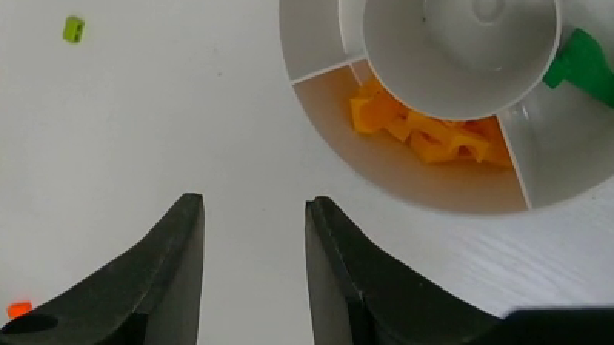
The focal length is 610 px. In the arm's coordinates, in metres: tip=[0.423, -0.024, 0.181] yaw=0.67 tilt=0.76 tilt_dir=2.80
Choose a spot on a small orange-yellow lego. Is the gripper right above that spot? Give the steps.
Small orange-yellow lego: pixel (440, 142)
Spot straight below the gripper: (395, 103)
Offset right in the picture ≈ 0.020 m
Offset up in the picture ≈ -0.017 m
Picture right, in the arm's axes = (cos(yaw), sin(yaw)) = (cos(0.67), sin(0.67)) = (0.784, 0.621)
Picture up, in the arm's axes = (-sin(yaw), cos(yaw)) = (-0.621, 0.784)
Move = offset right · picture right + offset up · picture up = 0.020 · (0.784, 0.621) + (-0.017) · (-0.621, 0.784) = (0.026, -0.001) m
New position = tip + move = (0.423, -0.024) + (0.026, -0.001) = (0.449, -0.025) m
Length of the move = √(0.026² + (-0.001)²) = 0.026 m
Lined up (within 0.02 m)? 0.026 ≥ 0.02, so no
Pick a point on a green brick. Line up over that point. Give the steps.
Green brick: pixel (74, 23)
Spot straight below the gripper: (395, 103)
Offset right in the picture ≈ -0.233 m
Offset up in the picture ≈ 0.025 m
Picture right, in the arm's axes = (cos(yaw), sin(yaw)) = (cos(0.67), sin(0.67)) = (0.784, 0.621)
Picture up, in the arm's axes = (-sin(yaw), cos(yaw)) = (-0.621, 0.784)
Move = offset right · picture right + offset up · picture up = -0.233 · (0.784, 0.621) + 0.025 · (-0.621, 0.784) = (-0.198, -0.125) m
New position = tip + move = (0.423, -0.024) + (-0.198, -0.125) = (0.225, -0.149) m
Length of the move = √((-0.198)² + (-0.125)²) = 0.234 m
Already lined up (within 0.02 m)? 0.234 ≥ 0.02, so no
